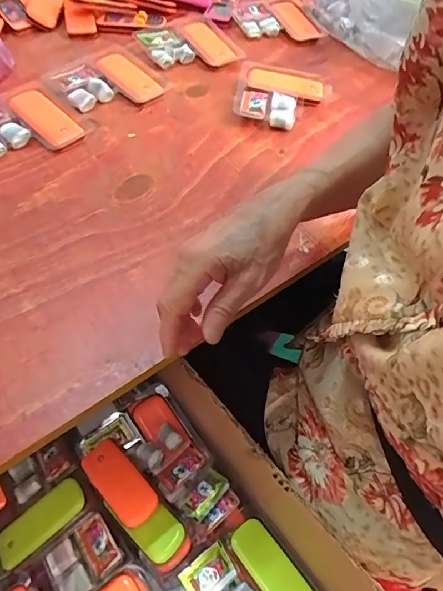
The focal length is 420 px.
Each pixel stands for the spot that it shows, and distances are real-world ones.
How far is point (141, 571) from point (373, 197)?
1.577ft

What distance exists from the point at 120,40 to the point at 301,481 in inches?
25.79

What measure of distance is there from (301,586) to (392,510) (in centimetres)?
17.5

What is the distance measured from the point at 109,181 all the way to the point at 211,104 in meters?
0.20

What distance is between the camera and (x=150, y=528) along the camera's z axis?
443mm

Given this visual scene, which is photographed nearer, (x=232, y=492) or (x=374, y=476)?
(x=374, y=476)

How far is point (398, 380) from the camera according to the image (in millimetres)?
230

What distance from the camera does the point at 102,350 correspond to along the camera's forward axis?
35.1 centimetres

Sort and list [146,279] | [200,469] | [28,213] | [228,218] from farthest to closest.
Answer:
[200,469], [28,213], [146,279], [228,218]

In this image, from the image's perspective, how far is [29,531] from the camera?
18.10 inches

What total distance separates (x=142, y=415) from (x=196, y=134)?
0.36 m

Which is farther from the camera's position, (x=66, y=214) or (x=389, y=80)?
(x=389, y=80)

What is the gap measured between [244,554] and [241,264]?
1.110 ft

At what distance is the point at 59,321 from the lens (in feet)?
1.19

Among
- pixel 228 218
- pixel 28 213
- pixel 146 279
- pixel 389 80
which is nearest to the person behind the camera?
pixel 228 218

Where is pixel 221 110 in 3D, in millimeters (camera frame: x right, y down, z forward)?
(0, -244, 548)

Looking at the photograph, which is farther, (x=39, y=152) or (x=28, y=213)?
(x=39, y=152)

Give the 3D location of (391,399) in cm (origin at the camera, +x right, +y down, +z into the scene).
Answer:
(9.9, 6.1, 24.3)

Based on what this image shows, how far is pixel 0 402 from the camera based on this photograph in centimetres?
32.4

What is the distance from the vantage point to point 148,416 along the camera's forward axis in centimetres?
51.8

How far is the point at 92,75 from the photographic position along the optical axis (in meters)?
0.55

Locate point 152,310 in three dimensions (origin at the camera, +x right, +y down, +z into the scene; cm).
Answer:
(-6.2, 1.3, 37.4)

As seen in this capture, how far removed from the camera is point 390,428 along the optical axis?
0.835 feet
